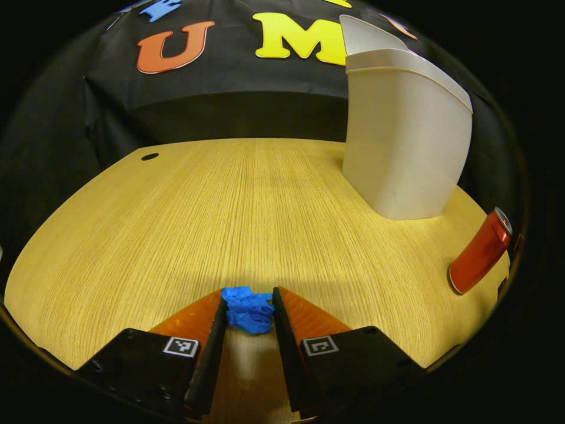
Can you tell if the blue crumpled paper located at column 249, row 312 is closer to the camera than the wooden desk located at column 208, row 212?
Answer:
Yes
How far is the spot at pixel column 366, row 162 from where the picture was taken? Answer in cm. Answer in a sentence.
Answer:
The range from the camera to the spot at pixel column 366, row 162 is 26.8 cm.
Guess how far the spot at pixel column 171, row 205 is from the lens. Answer in cm. Answer in a sentence.
Answer:
The camera is separated from the spot at pixel column 171, row 205 by 23.9 cm.
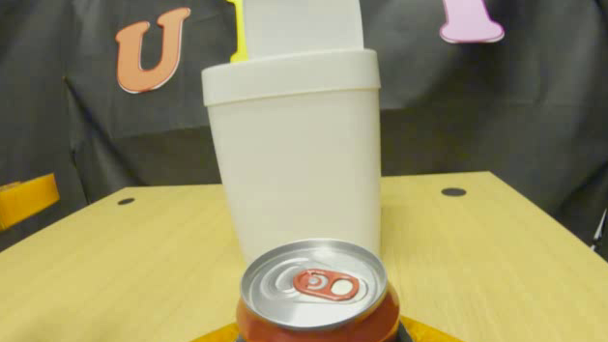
Can you tell if the spot at pixel column 344, row 226 is closer to the camera than the pop can located at column 320, row 331?
Answer:
No
How far is the spot at pixel column 518, row 54 from where the picture was taken? Answer in cm. Answer in a sentence.
Answer:
The range from the camera to the spot at pixel column 518, row 54 is 58.2 cm.
Guess how far the spot at pixel column 119, row 79 is from the lens. Answer in cm. Answer in a sentence.
Answer:
The camera is separated from the spot at pixel column 119, row 79 by 88.1 cm.
